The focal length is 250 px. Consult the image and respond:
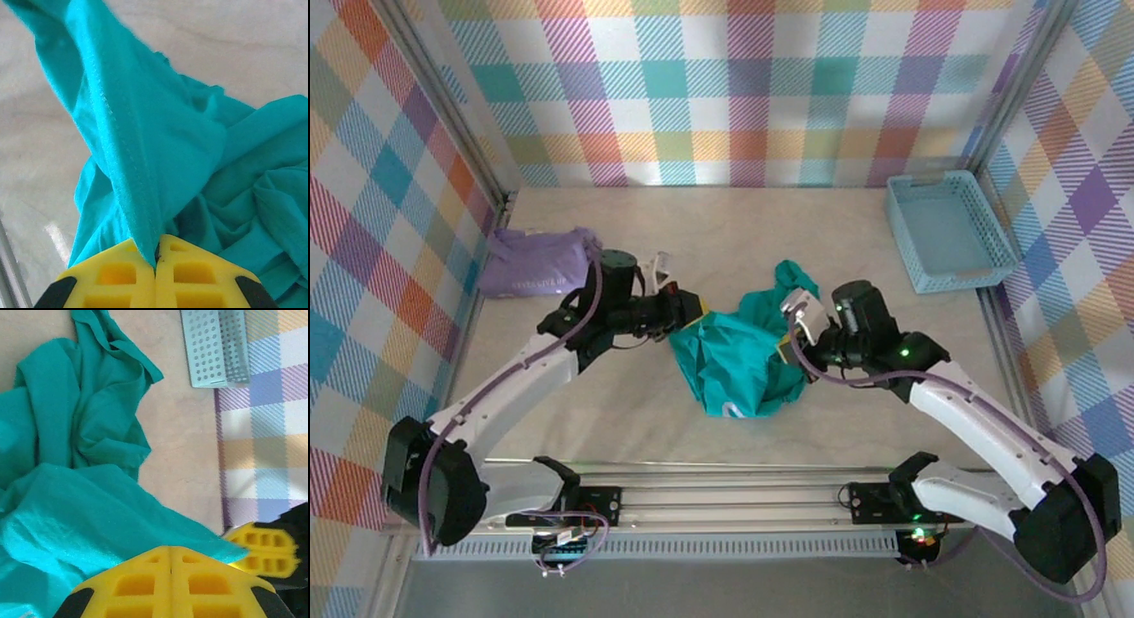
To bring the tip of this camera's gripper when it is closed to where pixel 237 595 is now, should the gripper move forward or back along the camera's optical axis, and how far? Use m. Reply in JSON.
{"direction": "back", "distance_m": 0.034}

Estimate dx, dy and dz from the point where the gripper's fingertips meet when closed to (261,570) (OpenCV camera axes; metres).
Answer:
(0.080, 0.049, 0.103)

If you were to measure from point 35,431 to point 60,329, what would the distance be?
148 mm

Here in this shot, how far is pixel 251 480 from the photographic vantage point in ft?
2.357

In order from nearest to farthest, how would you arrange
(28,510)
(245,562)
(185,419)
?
(28,510) < (245,562) < (185,419)

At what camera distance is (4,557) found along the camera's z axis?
213 millimetres

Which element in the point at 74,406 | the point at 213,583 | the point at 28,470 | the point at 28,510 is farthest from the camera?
the point at 74,406

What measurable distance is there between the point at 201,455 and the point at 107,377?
0.349 m

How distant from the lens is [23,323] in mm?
267

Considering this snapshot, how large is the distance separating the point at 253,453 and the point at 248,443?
3.1 centimetres

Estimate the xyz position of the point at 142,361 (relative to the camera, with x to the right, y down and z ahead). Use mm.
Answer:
(-14, -127, 313)

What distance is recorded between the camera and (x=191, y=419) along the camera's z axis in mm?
562

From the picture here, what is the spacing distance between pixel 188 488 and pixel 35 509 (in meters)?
0.401

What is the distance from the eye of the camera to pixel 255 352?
2.208ft

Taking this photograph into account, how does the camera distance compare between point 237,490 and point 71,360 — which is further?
point 237,490

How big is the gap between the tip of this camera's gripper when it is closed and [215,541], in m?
0.110

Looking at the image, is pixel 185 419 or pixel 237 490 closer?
pixel 185 419

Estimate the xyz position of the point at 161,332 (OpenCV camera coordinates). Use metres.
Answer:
(0.014, -0.250, 0.475)

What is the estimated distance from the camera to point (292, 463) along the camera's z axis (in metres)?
0.652

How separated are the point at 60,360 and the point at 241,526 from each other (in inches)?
9.21

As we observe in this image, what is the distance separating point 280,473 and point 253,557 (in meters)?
0.543

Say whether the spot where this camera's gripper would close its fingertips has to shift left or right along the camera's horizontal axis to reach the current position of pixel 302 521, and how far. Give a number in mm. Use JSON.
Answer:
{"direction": "right", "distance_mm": 131}

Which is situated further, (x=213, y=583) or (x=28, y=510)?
(x=28, y=510)

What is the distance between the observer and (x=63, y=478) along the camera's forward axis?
178 millimetres

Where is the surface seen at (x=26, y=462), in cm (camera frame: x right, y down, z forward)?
(-11.1, -0.1, 22.5)

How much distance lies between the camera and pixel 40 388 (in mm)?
232

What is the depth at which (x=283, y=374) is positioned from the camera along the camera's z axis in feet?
2.098
